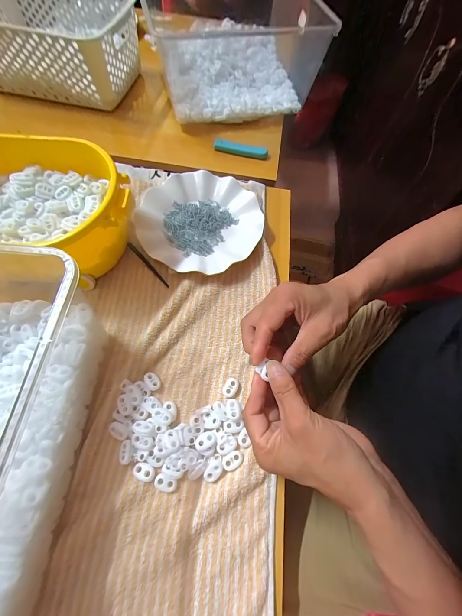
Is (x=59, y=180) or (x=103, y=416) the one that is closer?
(x=103, y=416)

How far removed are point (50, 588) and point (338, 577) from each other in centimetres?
27.9

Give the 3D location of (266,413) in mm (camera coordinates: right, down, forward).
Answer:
(37, 108, 263)

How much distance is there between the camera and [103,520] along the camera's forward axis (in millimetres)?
248

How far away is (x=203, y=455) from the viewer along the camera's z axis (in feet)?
0.879

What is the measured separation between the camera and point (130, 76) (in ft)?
1.699

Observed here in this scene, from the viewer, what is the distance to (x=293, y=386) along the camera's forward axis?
23.5 centimetres

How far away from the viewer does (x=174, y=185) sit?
40.9 centimetres

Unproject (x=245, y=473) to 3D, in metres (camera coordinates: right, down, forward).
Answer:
(0.015, 0.170, 0.263)

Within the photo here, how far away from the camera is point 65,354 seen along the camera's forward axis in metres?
0.238

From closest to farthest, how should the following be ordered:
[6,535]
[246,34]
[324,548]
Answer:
[6,535]
[324,548]
[246,34]

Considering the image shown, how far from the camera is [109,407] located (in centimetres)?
28.2

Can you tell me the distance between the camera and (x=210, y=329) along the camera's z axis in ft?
1.091

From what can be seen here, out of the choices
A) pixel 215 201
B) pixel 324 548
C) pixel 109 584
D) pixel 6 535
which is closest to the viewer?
pixel 6 535

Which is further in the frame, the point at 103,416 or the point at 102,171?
the point at 102,171

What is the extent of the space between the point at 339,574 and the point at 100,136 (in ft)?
2.478

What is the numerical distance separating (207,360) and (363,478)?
190mm

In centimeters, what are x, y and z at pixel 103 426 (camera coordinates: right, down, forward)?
(-13.7, 12.7, 27.5)

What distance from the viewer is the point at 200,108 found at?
481mm

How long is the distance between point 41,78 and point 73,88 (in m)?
0.057

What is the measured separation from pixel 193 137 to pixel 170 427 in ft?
1.635

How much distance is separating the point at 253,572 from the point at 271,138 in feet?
2.146

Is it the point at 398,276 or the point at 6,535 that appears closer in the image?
the point at 6,535
